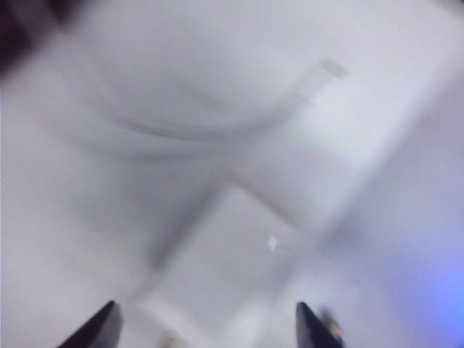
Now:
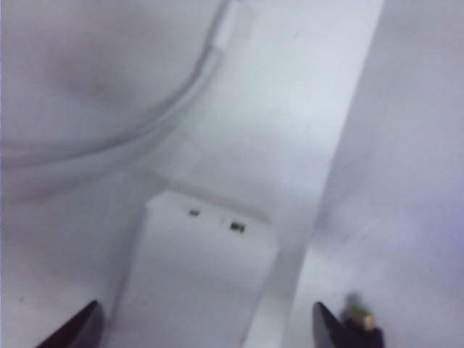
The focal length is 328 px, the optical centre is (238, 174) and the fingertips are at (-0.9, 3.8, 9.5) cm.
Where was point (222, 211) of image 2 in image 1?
[265, 204]
